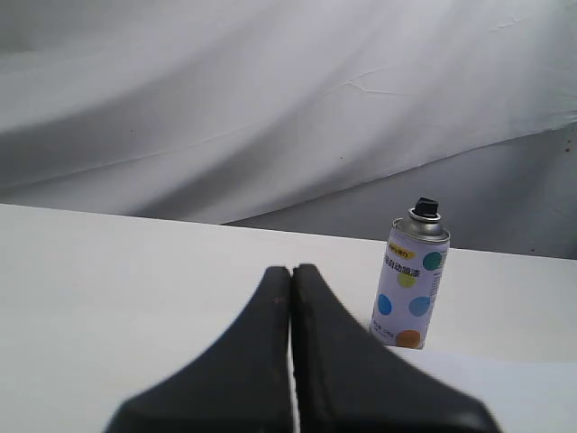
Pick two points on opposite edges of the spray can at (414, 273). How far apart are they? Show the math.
Real size ≈ 5.8 cm
Edges: (382, 266), (440, 280)
Apparent size = √((440 - 382)² + (280 - 266)²) = 60 px
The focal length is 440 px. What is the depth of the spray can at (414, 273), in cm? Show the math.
Distance from the camera = focal length × real size / apparent size = 440 × 5.8 / 60 = 42.5 cm
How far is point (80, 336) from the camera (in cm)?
43.4
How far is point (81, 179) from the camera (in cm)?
91.2
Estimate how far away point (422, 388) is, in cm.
6.4
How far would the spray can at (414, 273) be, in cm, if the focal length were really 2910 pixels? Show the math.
Distance from the camera = focal length × real size / apparent size = 2910 × 5.8 / 60 = 281.3 cm
